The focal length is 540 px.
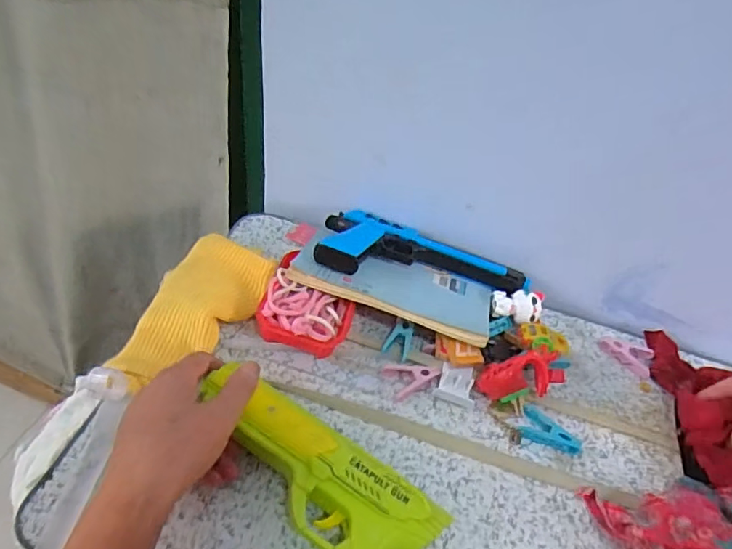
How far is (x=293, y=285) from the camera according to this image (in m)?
0.515

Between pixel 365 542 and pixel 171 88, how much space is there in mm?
479

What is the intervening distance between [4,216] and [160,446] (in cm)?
61.1

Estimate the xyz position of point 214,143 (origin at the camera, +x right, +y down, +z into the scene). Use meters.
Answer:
(-0.174, -0.150, 0.611)

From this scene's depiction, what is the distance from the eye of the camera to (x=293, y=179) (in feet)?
1.963

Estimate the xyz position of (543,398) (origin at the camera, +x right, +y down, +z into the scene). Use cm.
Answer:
(16.8, 11.7, 51.6)

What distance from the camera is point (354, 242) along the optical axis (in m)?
0.536

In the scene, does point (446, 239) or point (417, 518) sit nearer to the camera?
point (417, 518)

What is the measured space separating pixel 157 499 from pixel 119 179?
451 mm

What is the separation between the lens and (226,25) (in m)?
0.516

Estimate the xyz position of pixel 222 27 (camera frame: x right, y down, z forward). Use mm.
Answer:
(-140, -240, 517)

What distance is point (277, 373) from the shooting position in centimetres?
47.5

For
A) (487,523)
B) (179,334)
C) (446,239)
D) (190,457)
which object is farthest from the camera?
(446,239)

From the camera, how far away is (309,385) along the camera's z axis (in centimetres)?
47.2

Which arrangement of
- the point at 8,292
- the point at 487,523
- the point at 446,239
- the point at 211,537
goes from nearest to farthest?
the point at 211,537 < the point at 487,523 < the point at 446,239 < the point at 8,292

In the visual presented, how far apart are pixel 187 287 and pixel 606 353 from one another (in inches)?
16.80

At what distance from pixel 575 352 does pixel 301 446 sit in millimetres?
318

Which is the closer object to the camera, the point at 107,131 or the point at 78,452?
the point at 78,452

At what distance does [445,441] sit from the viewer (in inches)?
18.17

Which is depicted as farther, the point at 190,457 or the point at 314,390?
the point at 314,390

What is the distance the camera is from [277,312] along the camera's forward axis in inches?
18.86

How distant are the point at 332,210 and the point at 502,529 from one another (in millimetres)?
357

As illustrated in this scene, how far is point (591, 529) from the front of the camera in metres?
0.433
